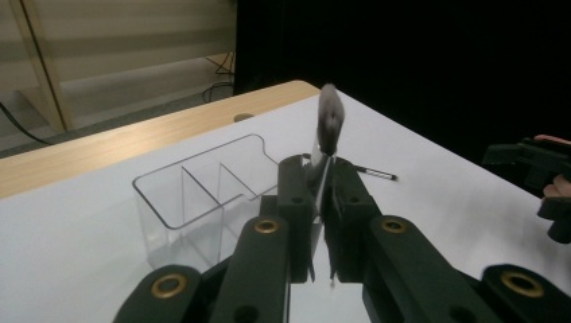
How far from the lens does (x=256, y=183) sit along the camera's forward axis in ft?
1.046

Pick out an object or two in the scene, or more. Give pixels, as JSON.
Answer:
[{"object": "clear organizer", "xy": [195, 195]}, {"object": "slim brush", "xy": [329, 121]}]

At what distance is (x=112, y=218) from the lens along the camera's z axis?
30.4 centimetres

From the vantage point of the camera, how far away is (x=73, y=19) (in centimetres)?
113.7

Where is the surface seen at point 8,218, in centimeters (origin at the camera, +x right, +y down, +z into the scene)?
(-26.8, 5.5, 28.1)

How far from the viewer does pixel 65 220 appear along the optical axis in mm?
292

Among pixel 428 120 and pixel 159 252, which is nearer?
pixel 159 252

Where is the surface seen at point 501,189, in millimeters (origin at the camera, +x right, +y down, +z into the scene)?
(365, 46, 490)

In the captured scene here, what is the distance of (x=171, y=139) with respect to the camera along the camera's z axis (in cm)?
45.9

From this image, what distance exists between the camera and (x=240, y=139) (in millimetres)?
286

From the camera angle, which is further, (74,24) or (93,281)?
(74,24)

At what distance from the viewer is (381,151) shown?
51.1 centimetres

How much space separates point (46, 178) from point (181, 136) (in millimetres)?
179

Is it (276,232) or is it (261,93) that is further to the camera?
(261,93)

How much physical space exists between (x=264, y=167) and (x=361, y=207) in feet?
0.761

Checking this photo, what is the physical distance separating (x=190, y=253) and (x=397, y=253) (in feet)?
0.650

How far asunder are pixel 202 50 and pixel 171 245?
1687mm

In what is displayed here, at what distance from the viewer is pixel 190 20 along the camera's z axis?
59.98 inches
